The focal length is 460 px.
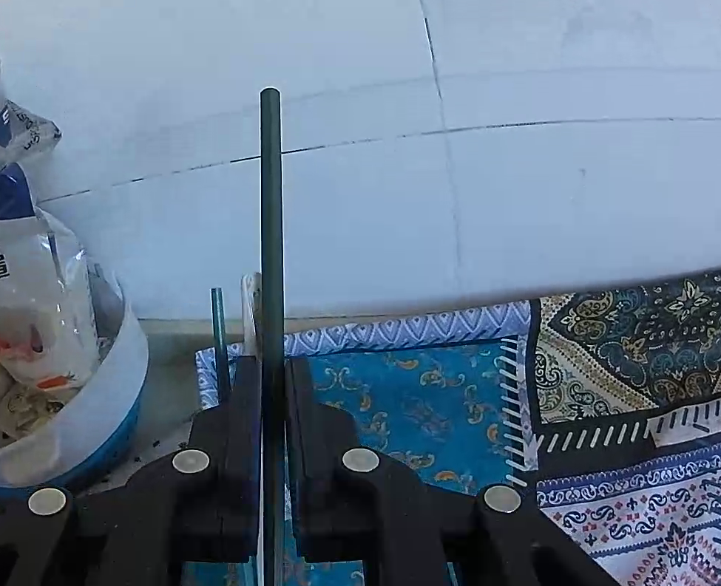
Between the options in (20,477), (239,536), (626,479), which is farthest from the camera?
(626,479)

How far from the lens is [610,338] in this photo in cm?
28.8

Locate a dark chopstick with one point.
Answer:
[272,230]

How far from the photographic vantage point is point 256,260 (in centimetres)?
29.9

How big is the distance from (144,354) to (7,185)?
6.52 inches

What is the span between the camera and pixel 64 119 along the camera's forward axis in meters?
0.238

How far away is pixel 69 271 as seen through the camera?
0.212 metres

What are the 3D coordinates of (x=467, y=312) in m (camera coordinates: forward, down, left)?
(0.284, 0.013, -0.068)

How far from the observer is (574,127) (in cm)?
21.7

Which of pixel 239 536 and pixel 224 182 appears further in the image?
pixel 224 182

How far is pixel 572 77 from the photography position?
0.200m

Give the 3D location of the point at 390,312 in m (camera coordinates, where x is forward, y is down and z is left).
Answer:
(0.316, 0.013, -0.021)

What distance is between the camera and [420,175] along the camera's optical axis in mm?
248

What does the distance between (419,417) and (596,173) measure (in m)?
0.190

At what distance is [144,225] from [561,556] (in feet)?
1.012

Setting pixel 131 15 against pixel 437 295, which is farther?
pixel 437 295

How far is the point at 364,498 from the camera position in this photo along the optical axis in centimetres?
7.5

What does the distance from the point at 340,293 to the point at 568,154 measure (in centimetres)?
17.2
